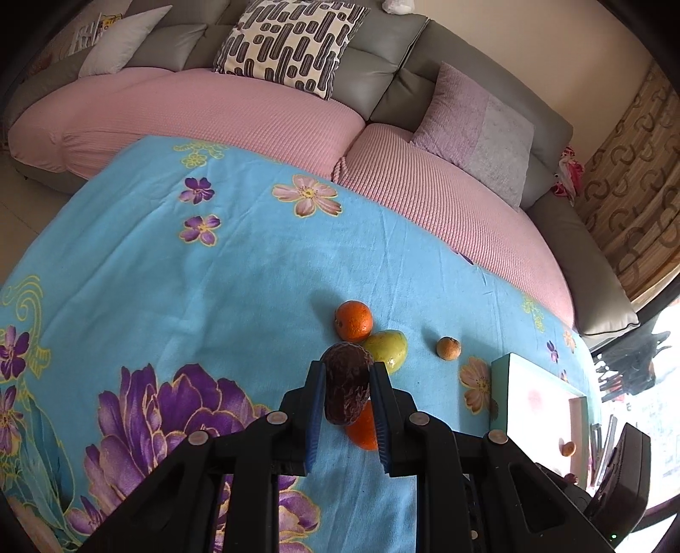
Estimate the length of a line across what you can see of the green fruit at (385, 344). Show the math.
Physical size ≈ 3.3 cm
Edge pixels: (374, 333), (403, 361)
Apparent size = sqrt((403 - 374)^2 + (361 - 333)^2) = 40 px
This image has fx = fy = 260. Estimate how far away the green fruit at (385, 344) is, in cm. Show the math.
Distance = focal length * physical size / apparent size = 260 * 3.3 / 40 = 21.4 cm
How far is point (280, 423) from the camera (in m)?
0.074
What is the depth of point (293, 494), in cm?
14.1
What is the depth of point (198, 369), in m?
0.161
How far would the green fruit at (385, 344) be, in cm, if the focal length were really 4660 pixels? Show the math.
Distance = focal length * physical size / apparent size = 4660 * 3.3 / 40 = 384.4 cm
